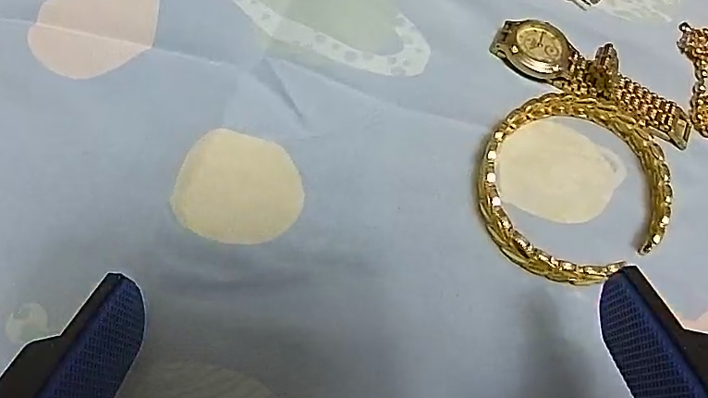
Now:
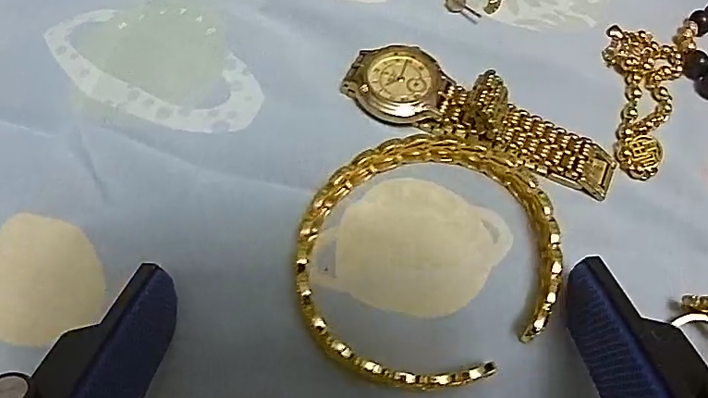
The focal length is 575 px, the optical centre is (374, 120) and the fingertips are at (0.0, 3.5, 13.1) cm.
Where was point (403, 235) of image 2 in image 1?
[548, 163]
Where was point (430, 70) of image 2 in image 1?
[560, 41]
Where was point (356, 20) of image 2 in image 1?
out of view
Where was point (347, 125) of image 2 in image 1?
[501, 78]
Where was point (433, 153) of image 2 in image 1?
[566, 104]
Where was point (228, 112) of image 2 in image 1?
[404, 60]
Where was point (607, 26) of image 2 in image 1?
[679, 22]
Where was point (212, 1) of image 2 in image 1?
out of view
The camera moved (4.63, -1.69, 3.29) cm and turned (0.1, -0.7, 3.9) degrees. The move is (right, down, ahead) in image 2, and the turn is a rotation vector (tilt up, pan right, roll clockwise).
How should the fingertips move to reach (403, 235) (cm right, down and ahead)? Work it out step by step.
In image 1: (548, 163)
Lens distortion: small
With the camera's turn undone = (548, 163) rotated by (-0.1, 0.7, -3.9) degrees = (558, 152)
Shift in x = 558 − 403 = 155 px
Pixels from centre = 558 − 374 = 184 px
Depth = (focal length × move right − pixels from centre × move ahead) / shift = (575 × 4.63 − 184 × 3.29) / 155 = (2662.25 − 605.36) / 155 = 2056.89 / 155 = 13.3 cm
Right of the camera = (x − centre x) × depth / focal length = (403 − 374) × 13.3 / 575 = 0.7 cm
Down from the camera = (y − centre y) × depth / focal length = (235 − 120) × 13.3 / 575 = 2.7 cm
Offset = (right, down, depth) − fingertips = (0.7, 2.7, 13.3) − (0.0, 3.5, 13.1) = (0.7, -0.8, 0.2) cm
Would the fingertips close on that exact spot? yes
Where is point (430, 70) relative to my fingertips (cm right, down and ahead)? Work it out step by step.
In image 1: (560, 41)
Lens distortion: small
With the camera's turn undone = (560, 41) rotated by (-0.1, 0.7, -3.9) degrees = (562, 29)
Shift in x = 562 − 430 = 132 px
Pixels from centre = 562 − 374 = 188 px
Depth = (focal length × move right − pixels from centre × move ahead) / shift = (575 × 4.63 − 188 × 3.29) / 132 = (2662.25 − 618.52) / 132 = 2043.73 / 132 = 15.5 cm
Right of the camera = (x − centre x) × depth / focal length = (430 − 374) × 15.5 / 575 = 1.5 cm
Down from the camera = (y − centre y) × depth / focal length = (70 − 120) × 15.5 / 575 = -1.3 cm
Offset = (right, down, depth) − fingertips = (1.5, -1.3, 15.5) − (0.0, 3.5, 13.1) = (1.5, -4.8, 2.4) cm
Would the fingertips close on that exact spot? no
